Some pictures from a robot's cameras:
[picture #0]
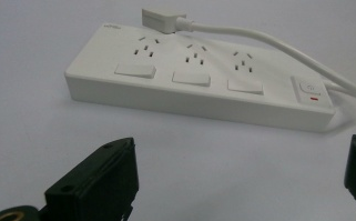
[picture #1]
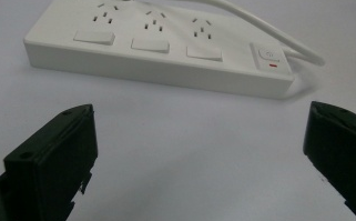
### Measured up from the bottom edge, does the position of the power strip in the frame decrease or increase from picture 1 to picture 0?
decrease

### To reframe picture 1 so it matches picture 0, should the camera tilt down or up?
up

